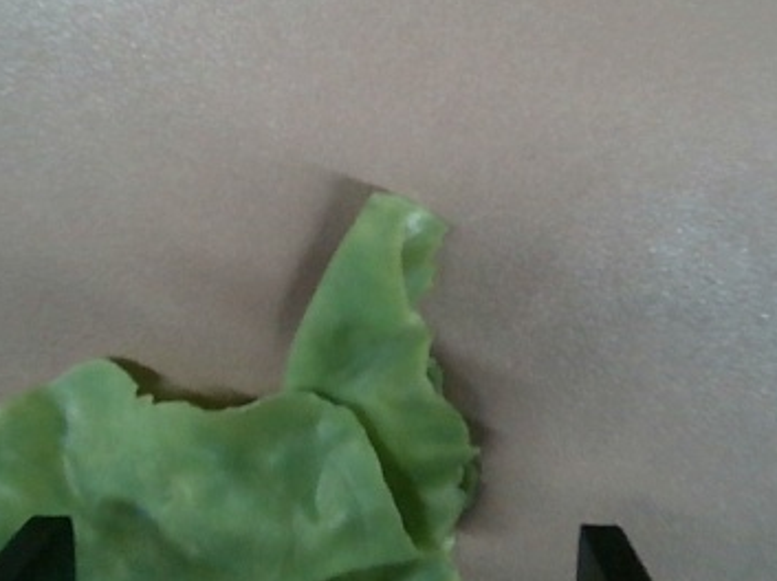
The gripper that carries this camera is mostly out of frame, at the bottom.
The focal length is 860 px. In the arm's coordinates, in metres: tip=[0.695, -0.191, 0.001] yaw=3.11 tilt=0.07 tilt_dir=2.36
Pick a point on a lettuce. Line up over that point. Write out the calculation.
Lettuce: at (232, 566)
Where the gripper would land: (327, 565)
Error right in the picture ≈ -0.017 m
Error up in the picture ≈ 0.003 m
Picture right, in the arm's axes = (cos(yaw), sin(yaw)) = (cos(3.11), sin(3.11)) = (-1.000, 0.032)
Picture up, in the arm's axes = (-sin(yaw), cos(yaw)) = (-0.032, -1.000)
Move = error right × picture right + error up × picture up = -0.017 × (-1.000, 0.032) + 0.003 × (-0.032, -1.000) = (0.017, -0.004) m
Target = tip + move = (0.695, -0.191) + (0.017, -0.004) = (0.712, -0.195) m
Distance to move = √(0.017² + (-0.004)²) = 0.017 m
Already lined up (within 0.02 m)? 0.017 < 0.02, so yes
